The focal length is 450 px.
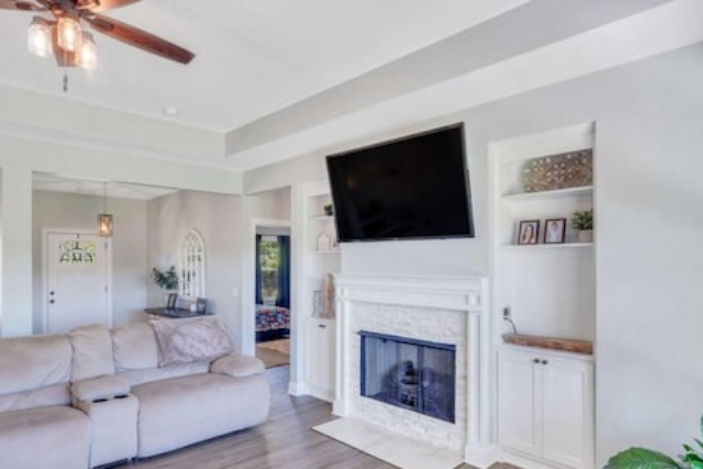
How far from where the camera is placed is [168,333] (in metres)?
3.95

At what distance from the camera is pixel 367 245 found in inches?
164

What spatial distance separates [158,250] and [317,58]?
6030 millimetres

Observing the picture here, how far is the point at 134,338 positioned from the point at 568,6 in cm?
388

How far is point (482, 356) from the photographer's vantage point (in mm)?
3279

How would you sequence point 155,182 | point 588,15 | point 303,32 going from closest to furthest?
point 588,15 < point 303,32 < point 155,182

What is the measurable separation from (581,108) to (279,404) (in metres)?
3.76

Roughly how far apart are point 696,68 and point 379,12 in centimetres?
172

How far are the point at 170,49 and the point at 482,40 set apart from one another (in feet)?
5.77

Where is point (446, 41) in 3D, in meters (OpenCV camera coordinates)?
(0.59, -1.20, 2.87)

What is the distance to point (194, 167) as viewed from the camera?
16.9ft

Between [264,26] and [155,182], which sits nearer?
[264,26]

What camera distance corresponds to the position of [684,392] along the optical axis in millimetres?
2448

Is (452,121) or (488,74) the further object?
(452,121)

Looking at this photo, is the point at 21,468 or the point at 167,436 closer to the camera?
the point at 21,468

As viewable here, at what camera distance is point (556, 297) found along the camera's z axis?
3.28 metres

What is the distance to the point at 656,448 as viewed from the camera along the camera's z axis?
253cm

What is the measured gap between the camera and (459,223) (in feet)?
11.1

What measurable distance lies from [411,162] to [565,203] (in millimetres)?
1149

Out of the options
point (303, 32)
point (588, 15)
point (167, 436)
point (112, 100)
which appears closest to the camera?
point (588, 15)

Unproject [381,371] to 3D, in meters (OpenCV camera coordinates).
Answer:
(0.27, 1.28, 4.15)

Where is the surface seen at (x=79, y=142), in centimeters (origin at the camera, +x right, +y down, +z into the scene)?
(-258, -87, 421)

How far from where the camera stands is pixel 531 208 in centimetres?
346
